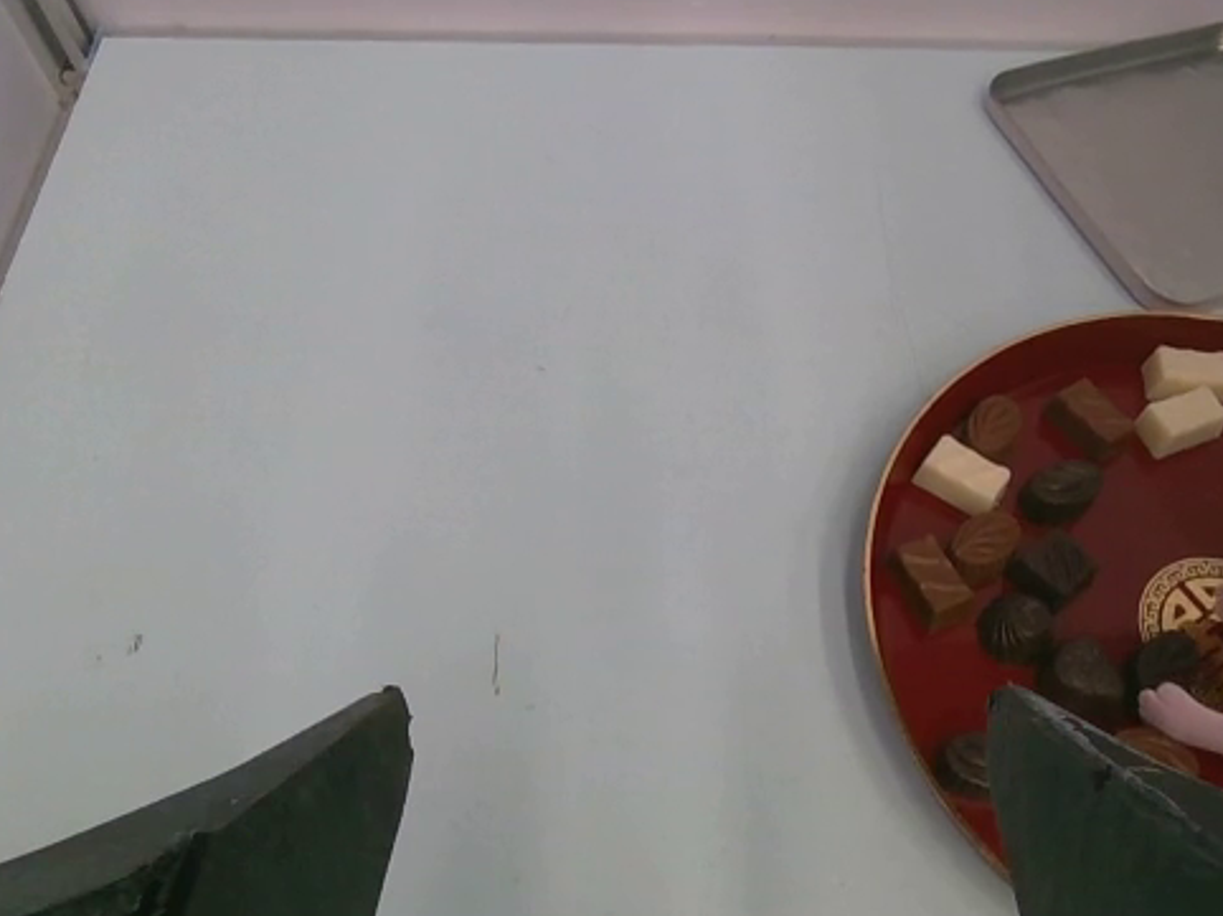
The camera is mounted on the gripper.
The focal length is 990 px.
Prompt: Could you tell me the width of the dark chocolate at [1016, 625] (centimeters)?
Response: 2.7 cm.

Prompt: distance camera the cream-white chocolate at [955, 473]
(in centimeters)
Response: 41.4 cm.

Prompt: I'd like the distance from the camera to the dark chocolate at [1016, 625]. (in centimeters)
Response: 38.4 cm.

